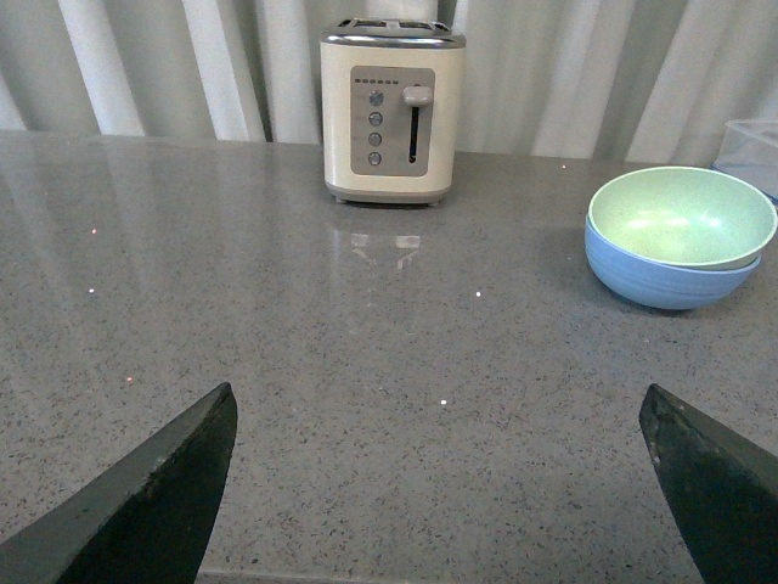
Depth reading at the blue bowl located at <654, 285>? 37.0 centimeters
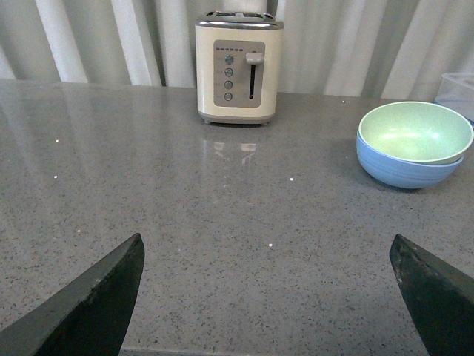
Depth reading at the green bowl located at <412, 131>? 44.6 centimeters
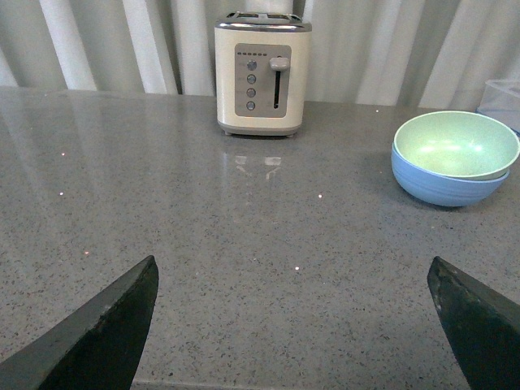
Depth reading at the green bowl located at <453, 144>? 44.5 centimeters
